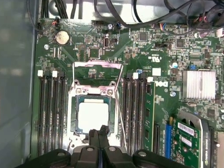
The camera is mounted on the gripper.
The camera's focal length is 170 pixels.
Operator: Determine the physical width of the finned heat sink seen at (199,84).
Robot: It measures about 48 mm.
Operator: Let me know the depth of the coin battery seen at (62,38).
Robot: Somewhere near 259 mm.
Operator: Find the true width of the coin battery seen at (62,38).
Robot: That'd be about 23 mm.
